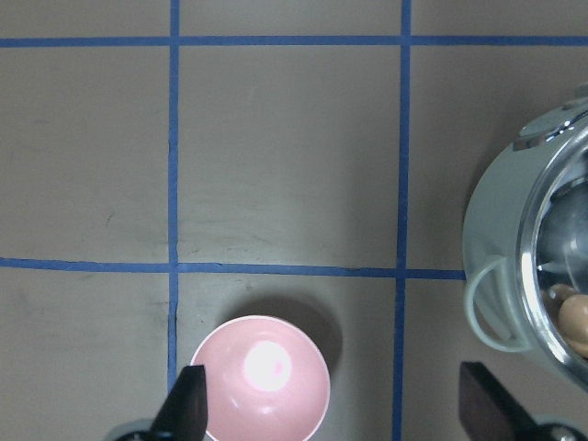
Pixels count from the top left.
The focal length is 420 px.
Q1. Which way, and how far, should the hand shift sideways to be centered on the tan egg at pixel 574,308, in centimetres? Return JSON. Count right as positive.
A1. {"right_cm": 22.9}

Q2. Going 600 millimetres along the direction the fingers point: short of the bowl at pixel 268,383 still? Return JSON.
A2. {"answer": false}

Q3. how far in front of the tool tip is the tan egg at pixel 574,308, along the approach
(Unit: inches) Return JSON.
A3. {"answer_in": 8.0}

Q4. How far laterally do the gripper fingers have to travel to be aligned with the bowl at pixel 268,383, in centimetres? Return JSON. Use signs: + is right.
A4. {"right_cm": -4.2}

